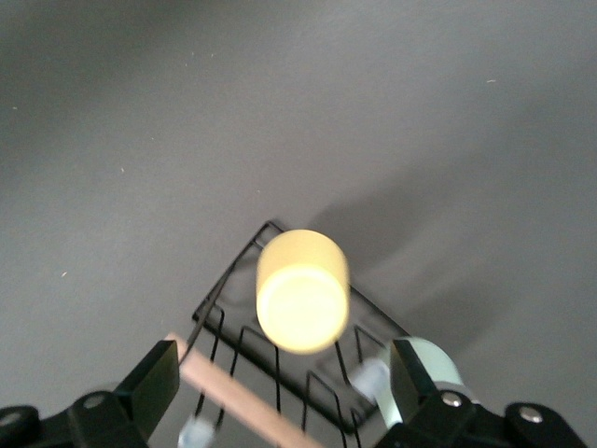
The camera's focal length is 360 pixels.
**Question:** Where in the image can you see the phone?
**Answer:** There isn't a phone in this view.

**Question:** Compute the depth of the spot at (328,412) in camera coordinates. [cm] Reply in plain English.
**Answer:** The distance between the lens and the spot at (328,412) is 40.4cm.

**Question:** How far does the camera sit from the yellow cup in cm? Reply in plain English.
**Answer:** Relative to the camera, the yellow cup sits at a depth of 21.8cm.

